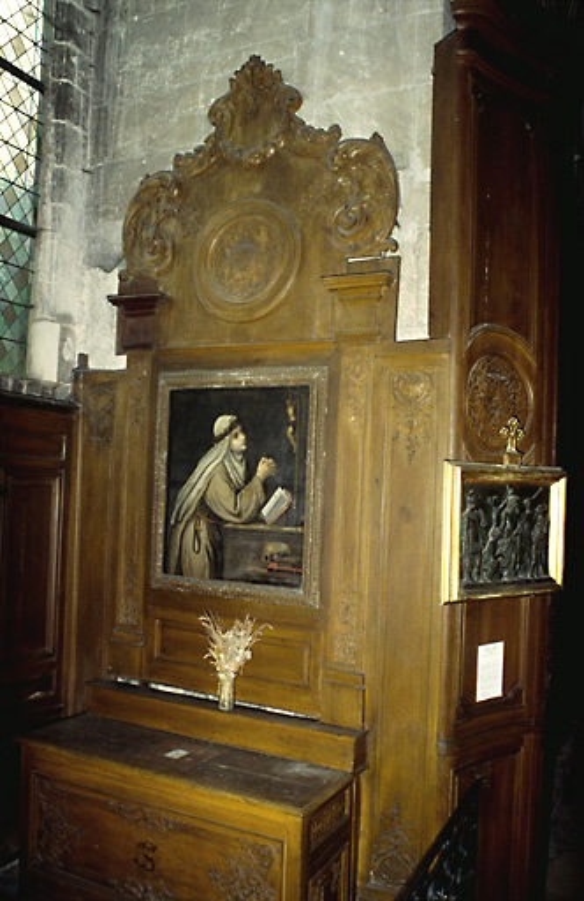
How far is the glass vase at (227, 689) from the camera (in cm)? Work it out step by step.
Endpoints: (226, 672), (226, 712)
Real span ≈ 22.8 cm
Span in pixels = 712 - 672 = 40 px
Focal length ≈ 700 px
Depth = focal length * real span / span in pixels = 700 * 22.8 / 40 = 399.0 cm
